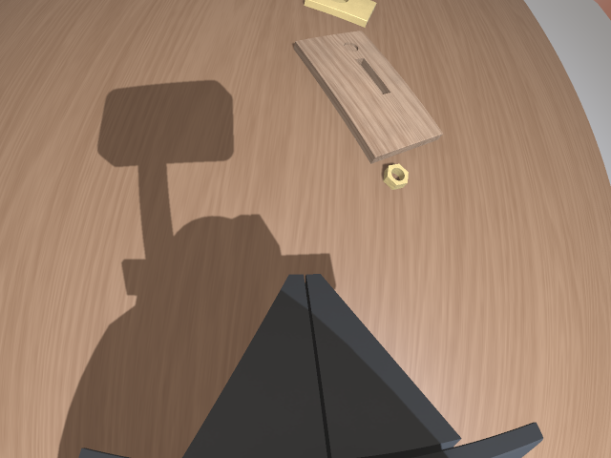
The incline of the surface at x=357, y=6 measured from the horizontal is 0 deg.
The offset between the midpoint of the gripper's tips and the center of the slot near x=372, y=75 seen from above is 20 centimetres.
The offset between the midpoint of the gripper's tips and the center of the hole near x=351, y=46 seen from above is 23 centimetres.
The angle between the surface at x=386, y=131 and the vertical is 90 deg.
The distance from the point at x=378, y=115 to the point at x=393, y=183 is 6 centimetres.
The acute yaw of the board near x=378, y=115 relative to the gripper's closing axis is 66 deg.
